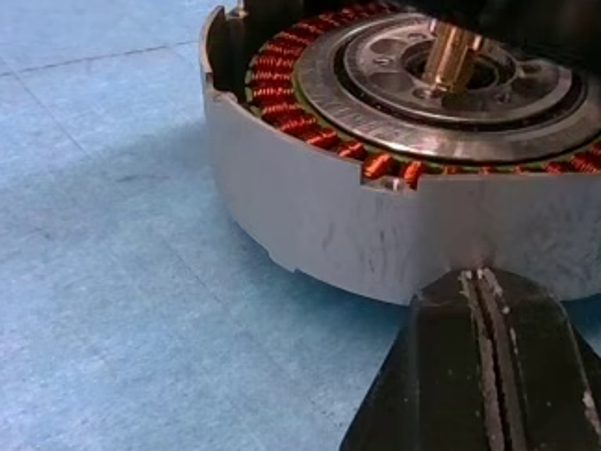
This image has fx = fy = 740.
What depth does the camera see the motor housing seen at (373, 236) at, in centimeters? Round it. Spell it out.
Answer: Ten centimetres.
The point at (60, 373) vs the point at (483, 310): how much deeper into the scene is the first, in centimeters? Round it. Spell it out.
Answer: Four centimetres.
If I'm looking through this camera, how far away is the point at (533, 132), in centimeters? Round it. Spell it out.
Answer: Eleven centimetres.
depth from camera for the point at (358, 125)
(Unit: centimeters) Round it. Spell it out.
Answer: Eleven centimetres.
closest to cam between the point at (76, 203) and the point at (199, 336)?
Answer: The point at (199, 336).
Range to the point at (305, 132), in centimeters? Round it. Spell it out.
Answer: Eleven centimetres.
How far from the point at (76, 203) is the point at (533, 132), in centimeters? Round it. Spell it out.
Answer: Nine centimetres.
